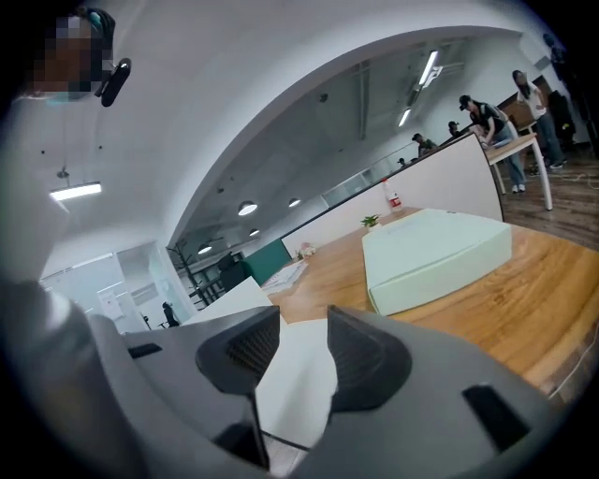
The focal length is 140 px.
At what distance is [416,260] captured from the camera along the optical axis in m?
0.173

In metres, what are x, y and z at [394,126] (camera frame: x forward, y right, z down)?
(4.157, 3.611, -4.294)

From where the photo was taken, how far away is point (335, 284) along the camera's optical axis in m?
0.384

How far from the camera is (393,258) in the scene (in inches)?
8.69

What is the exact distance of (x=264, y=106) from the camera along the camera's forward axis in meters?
1.045

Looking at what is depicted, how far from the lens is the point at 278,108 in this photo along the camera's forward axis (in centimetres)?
112.9

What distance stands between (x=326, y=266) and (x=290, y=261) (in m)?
0.579

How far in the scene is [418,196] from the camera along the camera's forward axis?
0.747 metres

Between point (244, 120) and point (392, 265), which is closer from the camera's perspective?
point (392, 265)

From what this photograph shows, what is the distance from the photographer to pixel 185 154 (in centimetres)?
156.4

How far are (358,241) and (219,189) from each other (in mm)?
3831

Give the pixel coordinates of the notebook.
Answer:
[297, 384]

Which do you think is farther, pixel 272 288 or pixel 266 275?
pixel 266 275

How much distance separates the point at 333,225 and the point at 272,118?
1.296 meters

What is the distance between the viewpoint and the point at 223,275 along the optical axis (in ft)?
5.067

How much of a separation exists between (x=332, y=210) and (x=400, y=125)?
635.0 cm

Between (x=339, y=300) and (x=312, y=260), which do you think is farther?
(x=312, y=260)

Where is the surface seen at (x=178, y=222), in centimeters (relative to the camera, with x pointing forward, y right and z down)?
(190.0, -205.9, -22.6)
